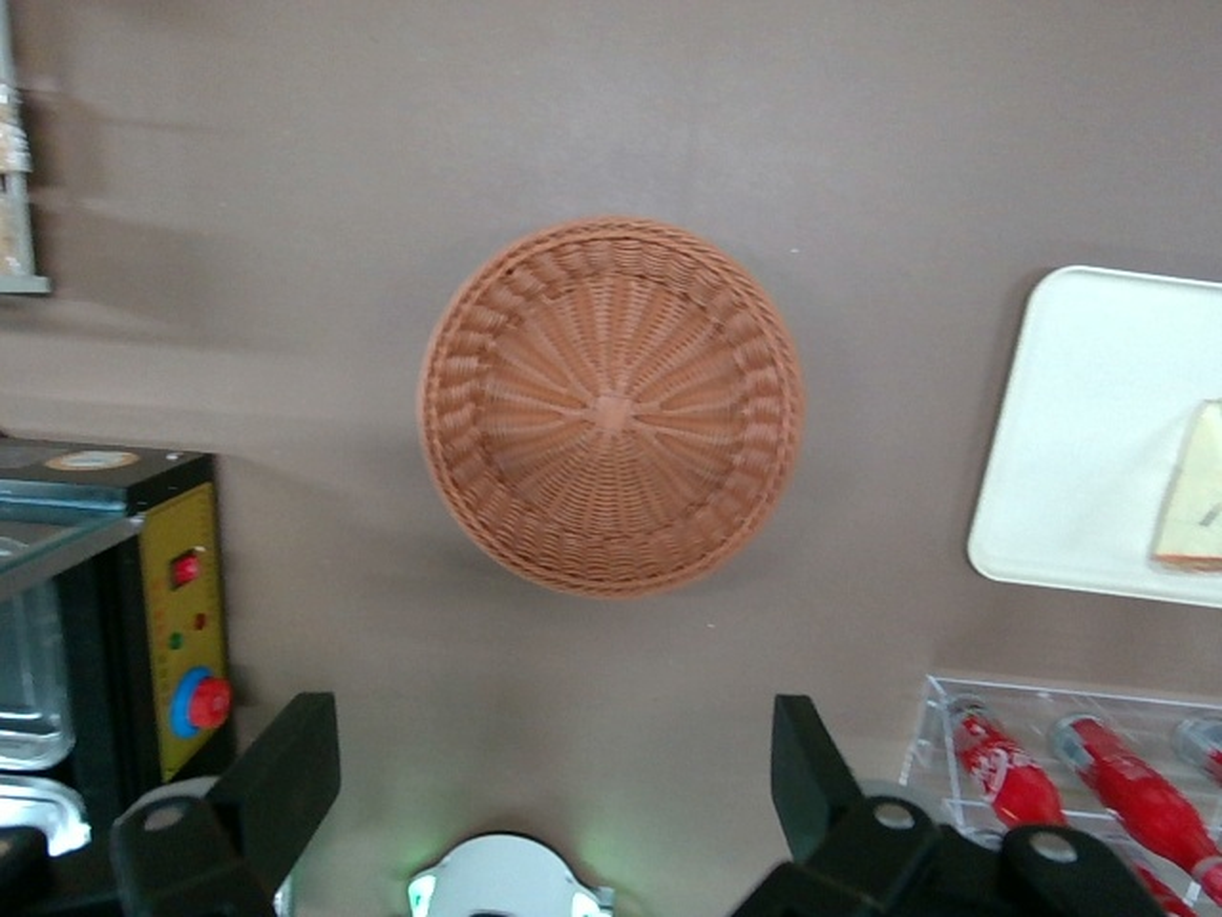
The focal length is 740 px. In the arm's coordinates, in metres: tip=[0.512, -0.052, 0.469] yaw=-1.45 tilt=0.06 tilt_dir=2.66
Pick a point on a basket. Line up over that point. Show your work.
Basket: pixel (613, 383)
Where the gripper would land: (617, 413)
Error right in the image ≈ -0.002 m
Error up in the image ≈ 0.024 m
Image right, in the arm's axes = (cos(yaw), sin(yaw)) = (cos(-1.45), sin(-1.45)) = (0.121, -0.993)
Image up, in the arm's axes = (-sin(yaw), cos(yaw)) = (0.993, 0.121)
Move = error right × image right + error up × image up = -0.002 × (0.121, -0.993) + 0.024 × (0.993, 0.121) = (0.024, 0.005) m
Target = tip + move = (0.512, -0.052) + (0.024, 0.005) = (0.536, -0.047) m
Distance to move = √(0.024² + 0.005²) = 0.025 m
Lined up before the move (within 0.02 m)? 0.025 ≥ 0.02, so no
